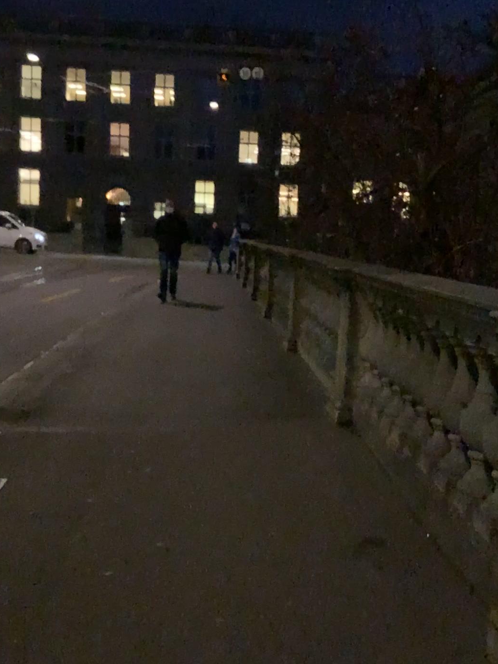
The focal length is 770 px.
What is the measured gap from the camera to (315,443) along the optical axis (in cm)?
462

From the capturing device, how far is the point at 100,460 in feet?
13.9

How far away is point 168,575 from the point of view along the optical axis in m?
2.88

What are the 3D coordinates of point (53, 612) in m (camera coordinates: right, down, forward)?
(-0.66, 0.94, 2.60)

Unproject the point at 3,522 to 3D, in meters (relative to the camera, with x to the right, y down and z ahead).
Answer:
(-1.07, 0.83, 3.37)

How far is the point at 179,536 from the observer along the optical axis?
3248 mm

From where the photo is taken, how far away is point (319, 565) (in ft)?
9.80

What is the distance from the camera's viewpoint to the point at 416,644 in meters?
2.41

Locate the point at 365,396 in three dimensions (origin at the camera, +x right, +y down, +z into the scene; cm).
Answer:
(73, 41, 481)

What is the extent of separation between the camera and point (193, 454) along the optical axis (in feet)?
14.4

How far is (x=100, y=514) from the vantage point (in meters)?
3.48

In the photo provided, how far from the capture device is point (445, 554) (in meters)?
3.04
